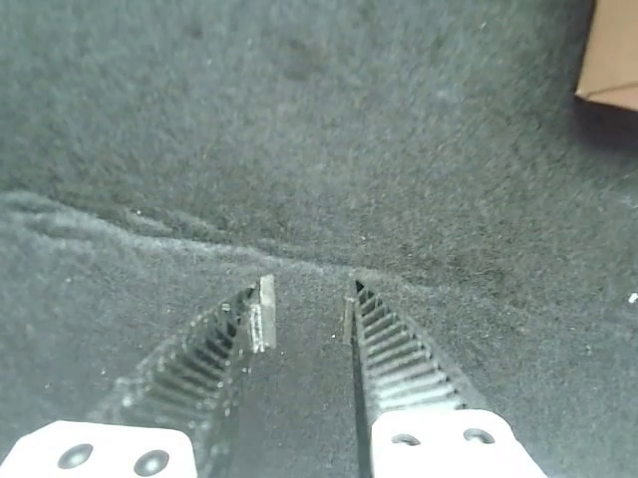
* **range the surface at (461, 382) to the bench at pixel (299, 119):** 8.2 cm
* **range to the surface at (404, 173):** 13.9 cm
* **the surface at (232, 95)–the surface at (201, 302) distance:** 6.1 cm
* **distance from the surface at (591, 228) to the surface at (560, 290):** 2.3 cm
* **distance from the surface at (404, 173) to the surface at (29, 322):** 11.8 cm
* **camera depth of the surface at (232, 95):** 12.9 cm
* **far object the bench at pixel (299, 119) vs the surface at (461, 382):** The bench at pixel (299, 119)
